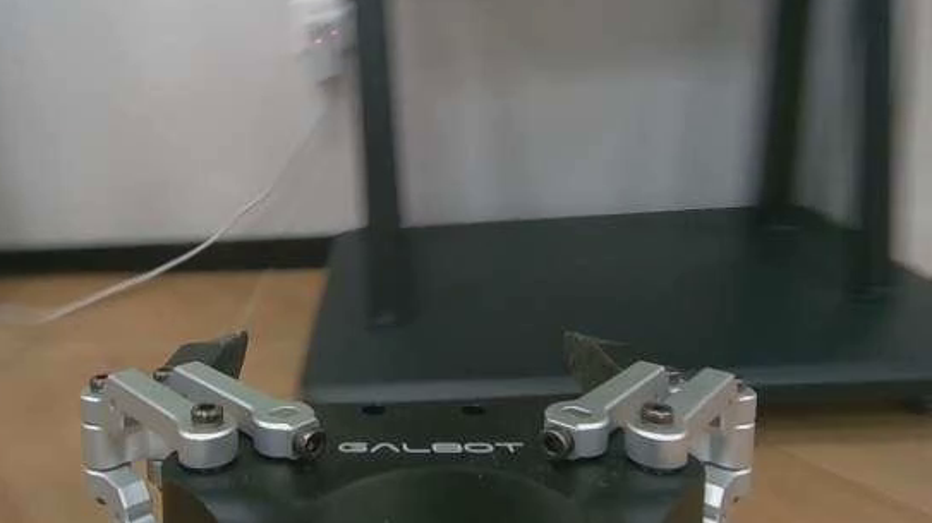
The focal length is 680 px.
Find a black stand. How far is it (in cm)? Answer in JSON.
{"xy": [781, 297], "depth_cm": 73.1}
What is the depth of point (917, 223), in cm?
83.2
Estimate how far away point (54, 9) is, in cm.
101.6
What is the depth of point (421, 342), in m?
0.708
